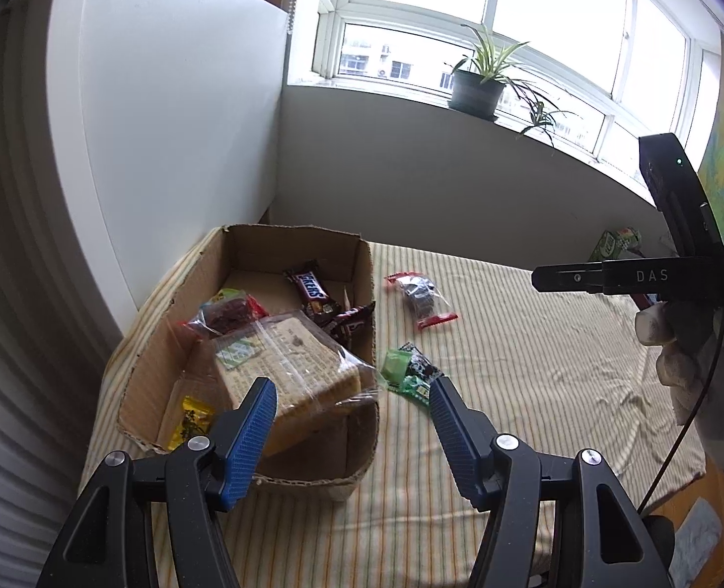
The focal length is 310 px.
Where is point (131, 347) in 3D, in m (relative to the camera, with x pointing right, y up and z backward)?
(-0.217, -0.049, -0.225)

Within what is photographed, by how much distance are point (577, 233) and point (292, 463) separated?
103.1cm

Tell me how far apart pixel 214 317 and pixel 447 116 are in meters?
0.691

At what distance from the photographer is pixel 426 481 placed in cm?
19.6

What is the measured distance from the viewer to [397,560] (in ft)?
0.480

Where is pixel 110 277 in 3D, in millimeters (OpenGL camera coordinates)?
(-215, 16, -197)

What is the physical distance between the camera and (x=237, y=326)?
0.231m

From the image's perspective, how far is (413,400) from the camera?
24.9cm

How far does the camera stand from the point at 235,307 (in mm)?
234

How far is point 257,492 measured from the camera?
0.558ft

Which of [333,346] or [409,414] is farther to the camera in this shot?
[409,414]

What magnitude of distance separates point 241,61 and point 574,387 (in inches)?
25.76

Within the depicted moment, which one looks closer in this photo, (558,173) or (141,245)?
(141,245)

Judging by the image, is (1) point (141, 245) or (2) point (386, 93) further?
(2) point (386, 93)

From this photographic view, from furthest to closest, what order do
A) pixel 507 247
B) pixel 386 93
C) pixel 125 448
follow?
pixel 507 247 > pixel 386 93 > pixel 125 448

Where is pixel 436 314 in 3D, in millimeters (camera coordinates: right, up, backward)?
(84, -22, -337)

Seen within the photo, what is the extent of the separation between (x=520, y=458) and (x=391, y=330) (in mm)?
246

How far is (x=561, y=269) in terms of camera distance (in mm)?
156

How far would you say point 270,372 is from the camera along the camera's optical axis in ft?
0.573

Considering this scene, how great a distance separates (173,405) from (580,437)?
0.384 m

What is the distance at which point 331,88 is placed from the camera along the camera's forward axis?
1.968 feet

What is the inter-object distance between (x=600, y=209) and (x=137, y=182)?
1.134 metres

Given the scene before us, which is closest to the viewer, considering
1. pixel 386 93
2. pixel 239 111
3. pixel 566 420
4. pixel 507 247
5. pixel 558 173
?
pixel 566 420
